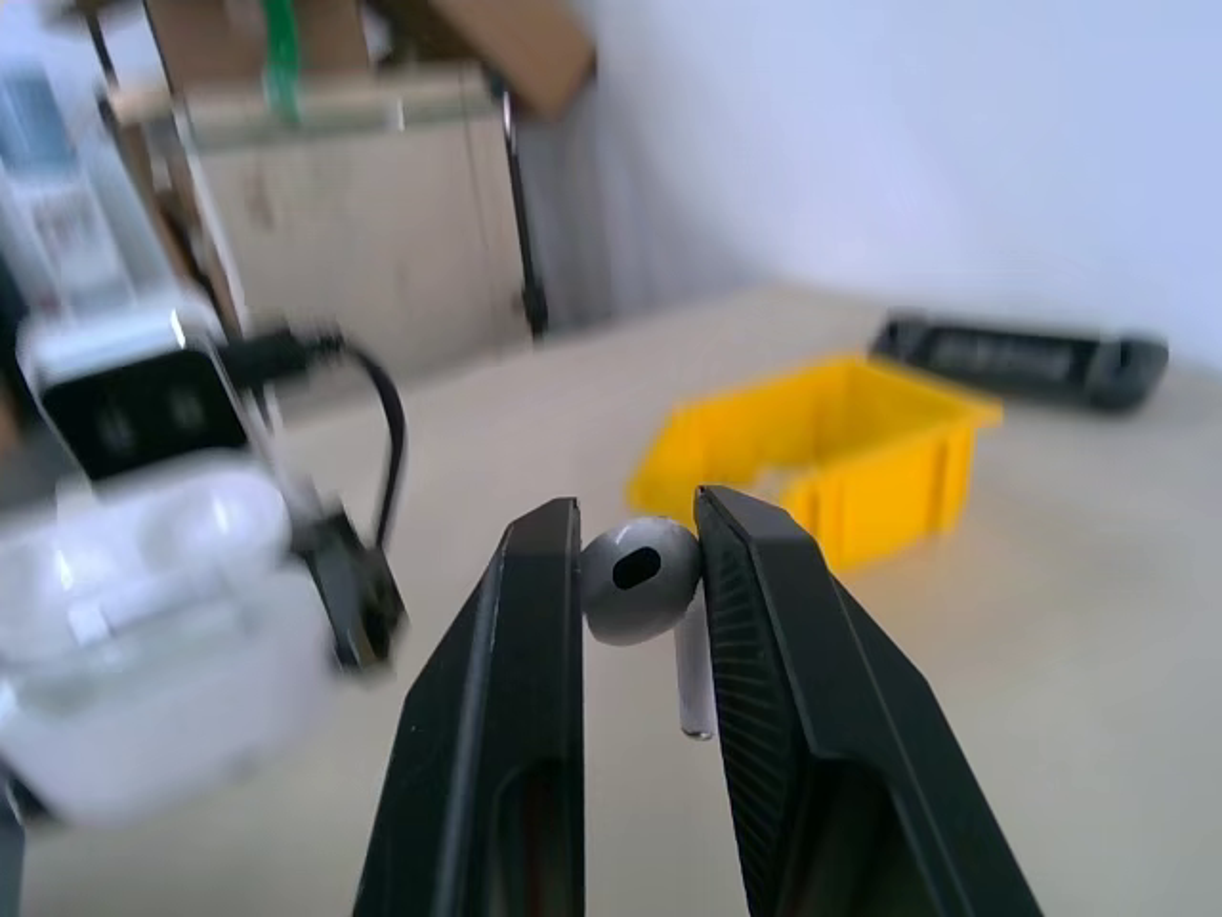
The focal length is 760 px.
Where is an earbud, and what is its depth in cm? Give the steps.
Location: (642, 564)
Edge pixels: (640, 518), (640, 640)
Apparent size = 640 − 518 = 122 px
Real size ≈ 1.6 cm
Depth = focal length × real size / apparent size = 760 × 1.6 / 122 = 10.0 cm
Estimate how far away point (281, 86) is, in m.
0.96
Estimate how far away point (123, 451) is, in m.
0.19
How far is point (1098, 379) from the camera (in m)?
0.55
